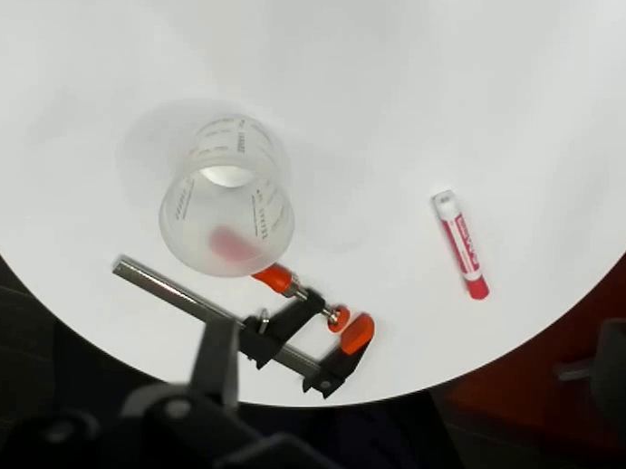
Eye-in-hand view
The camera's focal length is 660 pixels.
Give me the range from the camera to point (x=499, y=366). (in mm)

1766mm

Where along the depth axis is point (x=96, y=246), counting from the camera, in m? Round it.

0.58m

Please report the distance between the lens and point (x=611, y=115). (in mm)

559mm

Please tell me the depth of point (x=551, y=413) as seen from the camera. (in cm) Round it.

188cm

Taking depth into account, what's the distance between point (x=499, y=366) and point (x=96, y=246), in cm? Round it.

141cm

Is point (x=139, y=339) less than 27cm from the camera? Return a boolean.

False

